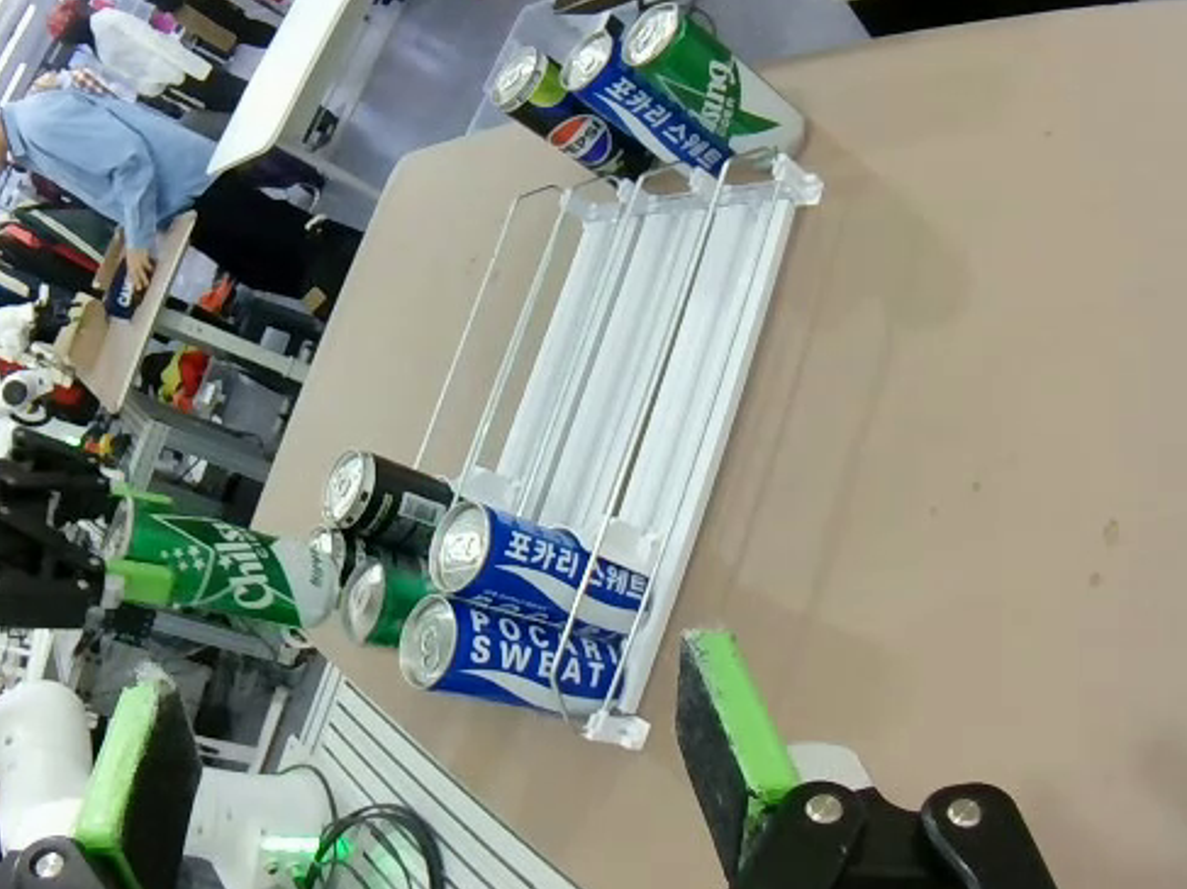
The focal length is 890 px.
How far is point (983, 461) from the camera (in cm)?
39.6
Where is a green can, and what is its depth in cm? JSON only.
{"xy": [205, 566], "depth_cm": 47.3}
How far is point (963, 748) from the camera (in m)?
0.35
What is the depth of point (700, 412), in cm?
55.3
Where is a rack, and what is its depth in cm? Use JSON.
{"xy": [622, 388], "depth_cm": 62.1}
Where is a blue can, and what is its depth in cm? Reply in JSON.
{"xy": [595, 74], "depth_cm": 55.4}
